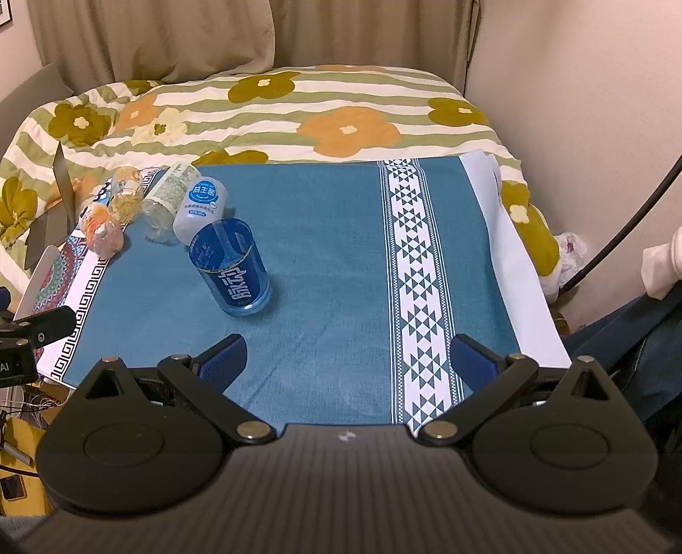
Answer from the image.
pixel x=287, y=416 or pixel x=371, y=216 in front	pixel x=287, y=416
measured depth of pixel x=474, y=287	34.9 cm
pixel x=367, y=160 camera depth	77.1 cm
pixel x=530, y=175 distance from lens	84.7 cm
